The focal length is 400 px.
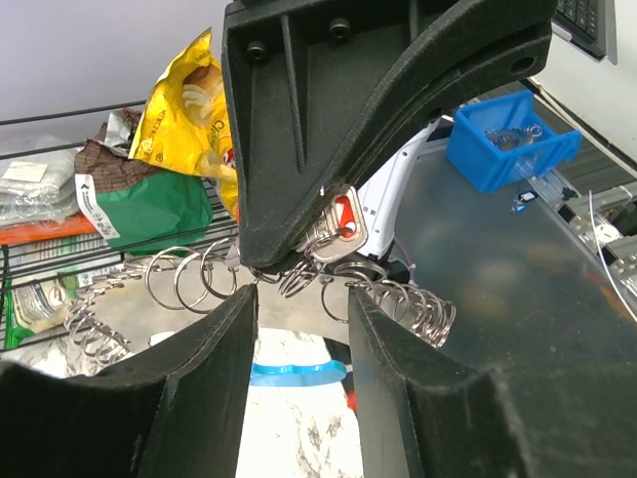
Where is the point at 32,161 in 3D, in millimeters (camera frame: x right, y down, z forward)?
(-358, -97, 498)

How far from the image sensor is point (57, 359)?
571mm

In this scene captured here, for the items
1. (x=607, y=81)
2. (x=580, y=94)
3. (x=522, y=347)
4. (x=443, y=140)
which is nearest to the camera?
(x=522, y=347)

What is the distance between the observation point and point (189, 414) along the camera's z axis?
0.228 ft

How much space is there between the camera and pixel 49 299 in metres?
0.540

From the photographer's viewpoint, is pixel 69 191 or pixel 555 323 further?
pixel 555 323

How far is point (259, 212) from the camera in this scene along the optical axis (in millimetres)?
134

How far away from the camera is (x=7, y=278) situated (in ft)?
1.641

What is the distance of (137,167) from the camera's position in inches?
17.48

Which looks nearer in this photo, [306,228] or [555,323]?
[306,228]

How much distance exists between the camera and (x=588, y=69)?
2161 millimetres

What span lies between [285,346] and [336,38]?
52.9 centimetres

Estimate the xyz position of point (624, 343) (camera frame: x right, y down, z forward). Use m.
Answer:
(0.494, 0.168, 0.639)

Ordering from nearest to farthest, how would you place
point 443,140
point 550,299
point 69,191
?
point 69,191, point 550,299, point 443,140

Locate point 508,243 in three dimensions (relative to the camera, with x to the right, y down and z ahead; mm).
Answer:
(357, 9, 751)

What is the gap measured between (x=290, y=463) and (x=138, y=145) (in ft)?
1.392

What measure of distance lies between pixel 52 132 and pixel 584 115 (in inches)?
104.47

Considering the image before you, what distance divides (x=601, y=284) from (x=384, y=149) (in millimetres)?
756

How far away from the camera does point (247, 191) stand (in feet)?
0.448

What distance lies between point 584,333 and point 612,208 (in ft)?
1.039

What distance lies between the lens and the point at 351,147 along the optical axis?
0.400ft

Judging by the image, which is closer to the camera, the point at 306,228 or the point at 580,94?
the point at 306,228

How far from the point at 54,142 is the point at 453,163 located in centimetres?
72.5
